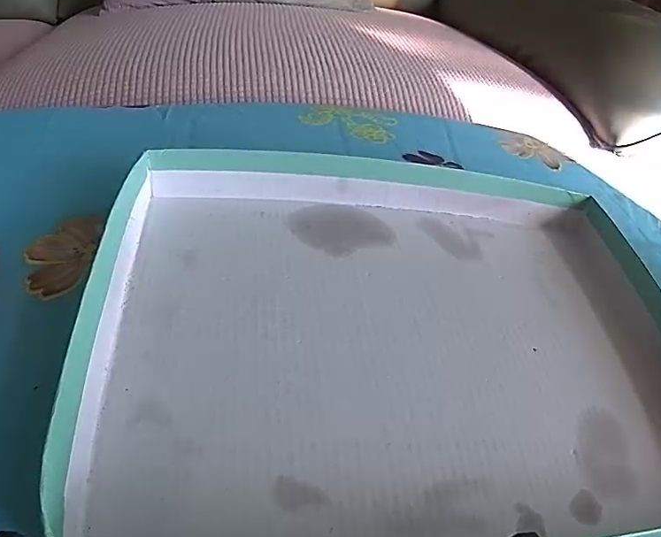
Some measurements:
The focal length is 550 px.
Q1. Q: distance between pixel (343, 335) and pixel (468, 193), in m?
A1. It's about 0.15 m.

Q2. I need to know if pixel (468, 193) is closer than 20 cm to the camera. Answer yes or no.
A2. no

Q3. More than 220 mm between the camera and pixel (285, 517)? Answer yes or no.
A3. no

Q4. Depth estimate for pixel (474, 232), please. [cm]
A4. Depth: 33 cm.

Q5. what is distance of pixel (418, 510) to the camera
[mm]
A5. Looks like 181 mm.

